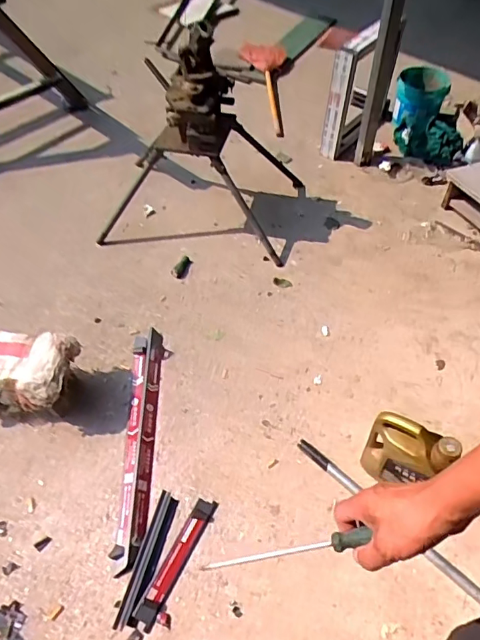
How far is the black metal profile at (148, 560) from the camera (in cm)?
117.0
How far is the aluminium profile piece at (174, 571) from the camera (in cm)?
116.8
